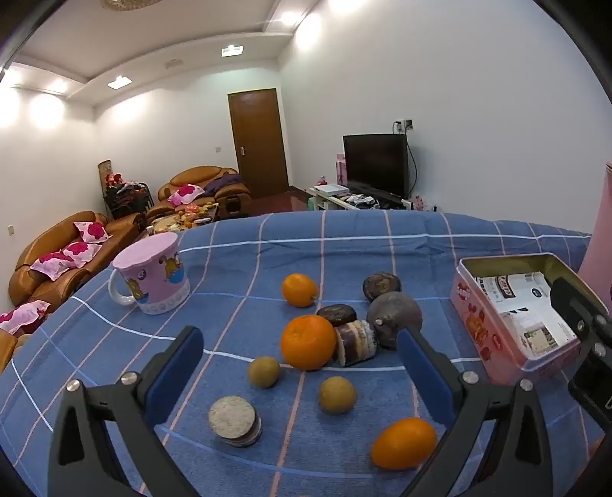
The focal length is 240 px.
Provide the 3D position vector of the pink mug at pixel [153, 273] in the camera's frame, axes x forward, y left, z up, in millimetres.
(246, 176, -14)
